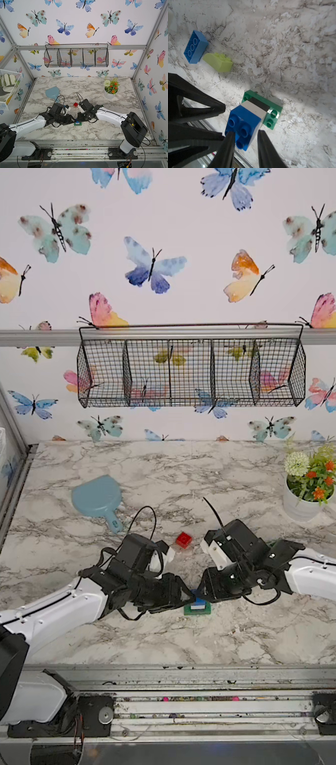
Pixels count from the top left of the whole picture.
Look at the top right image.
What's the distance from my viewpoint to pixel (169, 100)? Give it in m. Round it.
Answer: 0.10 metres
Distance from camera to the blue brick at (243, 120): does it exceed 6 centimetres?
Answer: Yep
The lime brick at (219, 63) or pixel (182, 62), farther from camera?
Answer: Pixel (182, 62)
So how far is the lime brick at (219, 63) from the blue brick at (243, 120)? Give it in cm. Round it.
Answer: 11 centimetres
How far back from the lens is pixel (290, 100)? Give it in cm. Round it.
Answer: 15 centimetres
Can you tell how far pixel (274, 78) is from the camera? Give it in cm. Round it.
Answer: 16 centimetres
